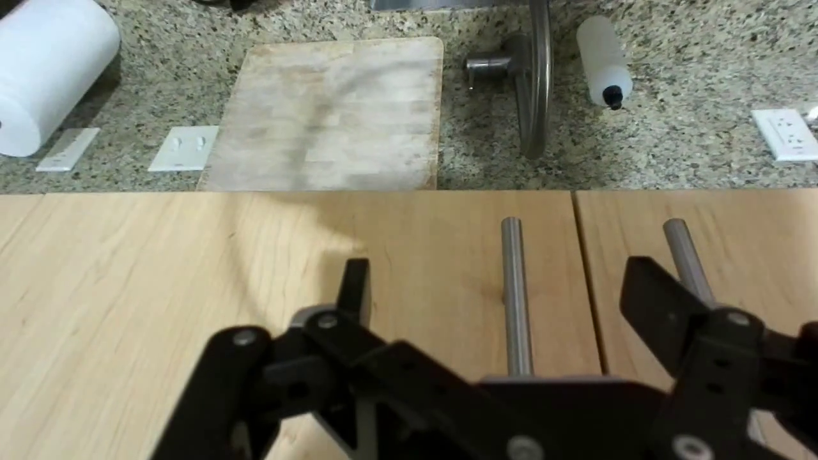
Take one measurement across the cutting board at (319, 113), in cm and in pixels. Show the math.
True span ≈ 37.9 cm
Edge pixels: (223, 114), (440, 113)
Span in the image = sqrt((440 - 223)^2 + (114 - 113)^2) = 217 px
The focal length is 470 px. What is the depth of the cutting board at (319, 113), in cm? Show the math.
Depth = focal length * true span / span in the image = 470 * 37.9 / 217 = 82.1 cm
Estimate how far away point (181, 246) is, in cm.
32.6
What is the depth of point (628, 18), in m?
0.82
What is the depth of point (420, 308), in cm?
27.7
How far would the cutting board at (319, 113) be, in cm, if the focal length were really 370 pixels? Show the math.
Depth = focal length * true span / span in the image = 370 * 37.9 / 217 = 64.6 cm
